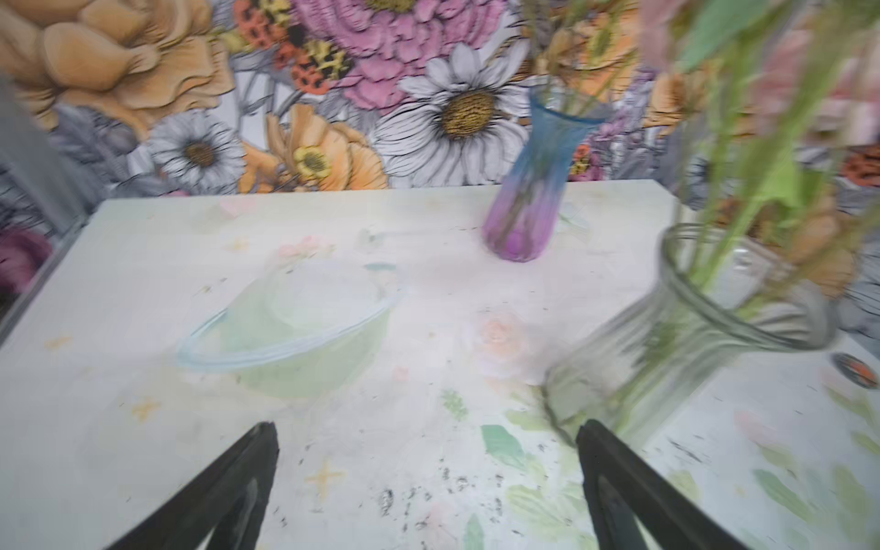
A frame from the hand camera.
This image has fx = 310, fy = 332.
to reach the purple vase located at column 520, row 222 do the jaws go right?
Yes.

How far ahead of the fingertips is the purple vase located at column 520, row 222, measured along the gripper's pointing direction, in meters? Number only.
0.374

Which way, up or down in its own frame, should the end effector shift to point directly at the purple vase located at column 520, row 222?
down

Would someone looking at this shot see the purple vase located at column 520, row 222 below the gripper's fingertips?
No.

